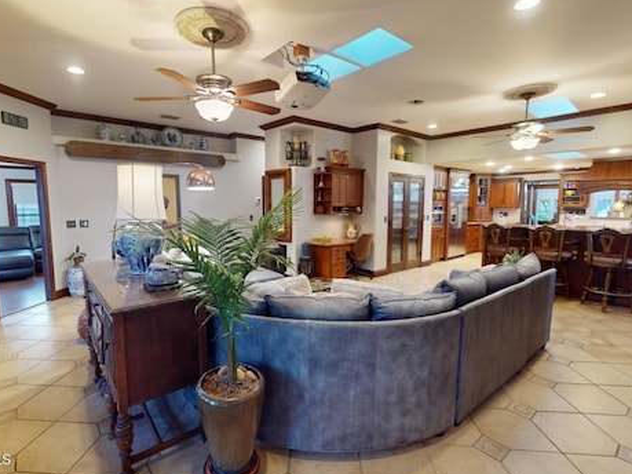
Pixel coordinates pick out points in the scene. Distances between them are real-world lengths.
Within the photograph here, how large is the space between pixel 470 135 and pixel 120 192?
6.26m

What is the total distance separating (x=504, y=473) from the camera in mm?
1918

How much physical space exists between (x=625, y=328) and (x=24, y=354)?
251 inches

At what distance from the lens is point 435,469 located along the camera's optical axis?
6.30 ft

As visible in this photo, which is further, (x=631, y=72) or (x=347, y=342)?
(x=631, y=72)

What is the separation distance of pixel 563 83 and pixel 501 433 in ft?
12.6

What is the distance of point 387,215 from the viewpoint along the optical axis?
6.60 m

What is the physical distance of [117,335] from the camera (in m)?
1.60

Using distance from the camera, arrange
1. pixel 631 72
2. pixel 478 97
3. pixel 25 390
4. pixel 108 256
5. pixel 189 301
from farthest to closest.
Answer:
pixel 108 256 → pixel 478 97 → pixel 631 72 → pixel 25 390 → pixel 189 301

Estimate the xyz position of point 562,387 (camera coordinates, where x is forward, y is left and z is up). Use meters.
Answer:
(2.81, -1.91, -1.18)

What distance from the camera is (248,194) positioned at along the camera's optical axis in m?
6.85

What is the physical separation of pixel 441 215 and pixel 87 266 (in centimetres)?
741

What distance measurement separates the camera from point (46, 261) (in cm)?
454

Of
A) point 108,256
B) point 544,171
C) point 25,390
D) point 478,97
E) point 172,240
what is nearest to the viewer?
point 172,240

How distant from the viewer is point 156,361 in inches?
69.0

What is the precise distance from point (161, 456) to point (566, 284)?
5.74 meters

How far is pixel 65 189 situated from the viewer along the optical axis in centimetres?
478

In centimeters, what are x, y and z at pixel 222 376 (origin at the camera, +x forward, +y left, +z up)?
(172, 49, -72)

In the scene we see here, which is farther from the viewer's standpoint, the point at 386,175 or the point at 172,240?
the point at 386,175

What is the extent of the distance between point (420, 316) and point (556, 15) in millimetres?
2426

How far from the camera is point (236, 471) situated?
1.69 metres

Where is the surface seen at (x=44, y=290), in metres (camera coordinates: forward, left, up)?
(4.97, 4.22, -0.82)

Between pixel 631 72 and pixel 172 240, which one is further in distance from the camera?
pixel 631 72
